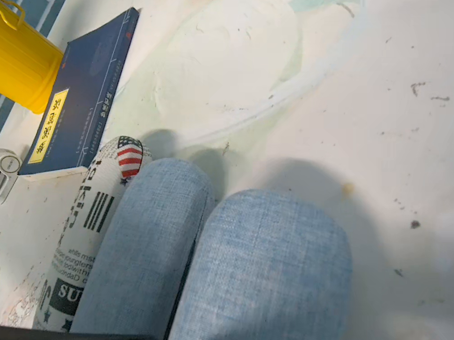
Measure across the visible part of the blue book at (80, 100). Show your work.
Actual span ≈ 18.9 cm
Opposite edges: (52, 176), (111, 20)
Apparent span = √((111 − 52)² + (176 − 20)²) = 167 px
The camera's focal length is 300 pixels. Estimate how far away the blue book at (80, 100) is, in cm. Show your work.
Distance = focal length × actual span ÷ apparent span = 300 × 18.9 ÷ 167 = 34.0 cm
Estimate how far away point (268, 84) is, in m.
0.200
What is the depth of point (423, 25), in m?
0.154
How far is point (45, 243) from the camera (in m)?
0.298
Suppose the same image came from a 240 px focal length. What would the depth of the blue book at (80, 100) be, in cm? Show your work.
Distance = focal length × actual span ÷ apparent span = 240 × 18.9 ÷ 167 = 27.2 cm
